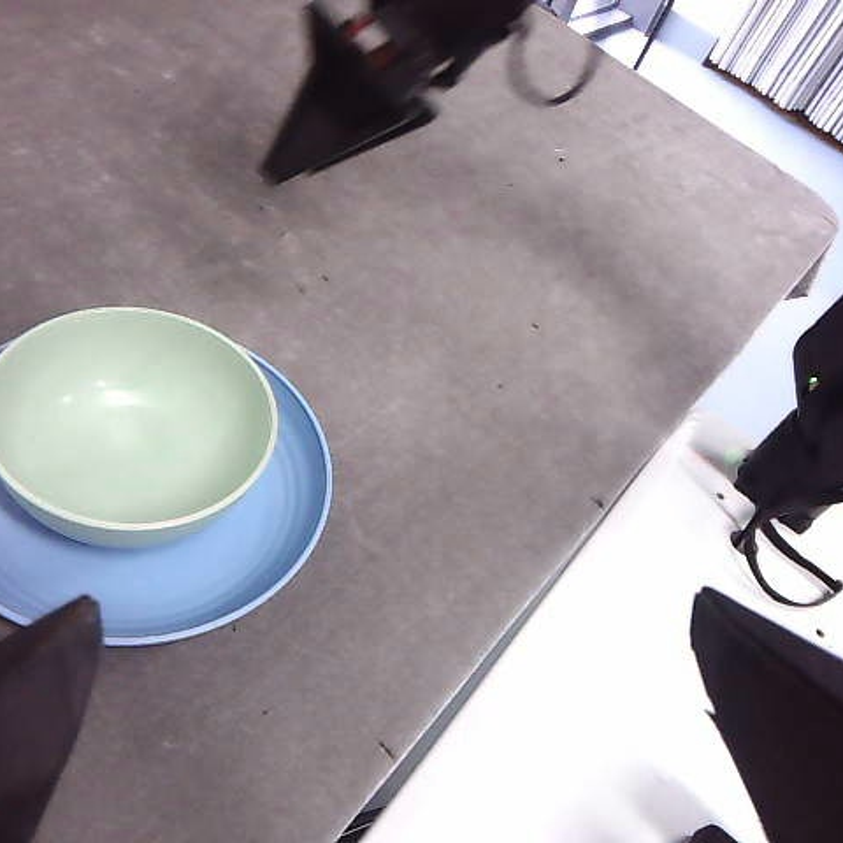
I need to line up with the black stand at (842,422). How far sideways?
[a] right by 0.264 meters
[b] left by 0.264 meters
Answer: a
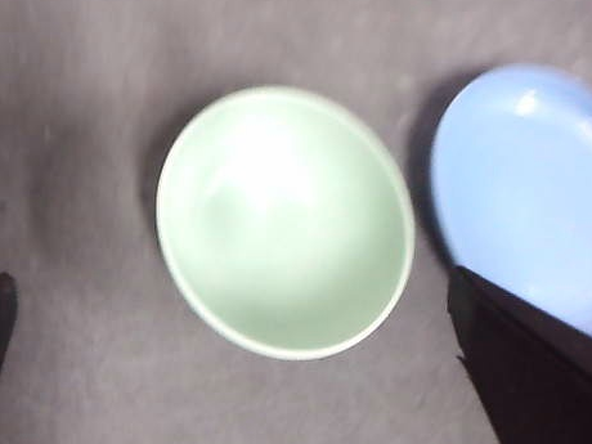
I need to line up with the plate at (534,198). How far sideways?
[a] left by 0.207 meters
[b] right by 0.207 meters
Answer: b
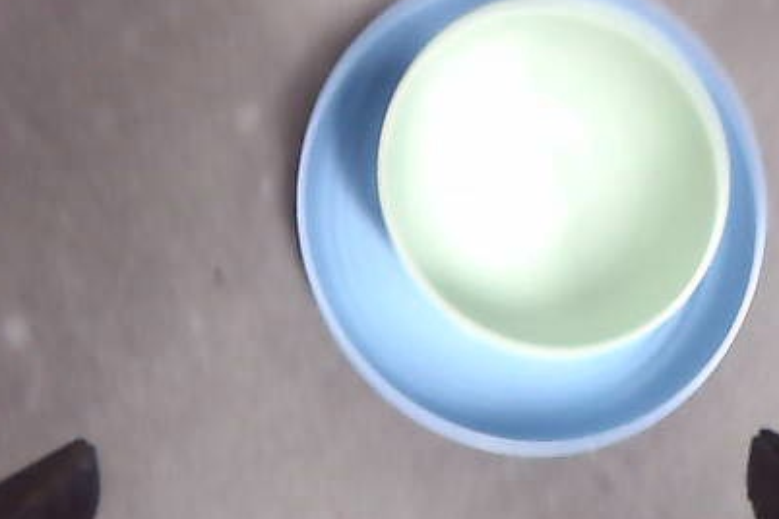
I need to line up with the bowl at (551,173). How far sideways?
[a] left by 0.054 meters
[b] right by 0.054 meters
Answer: b
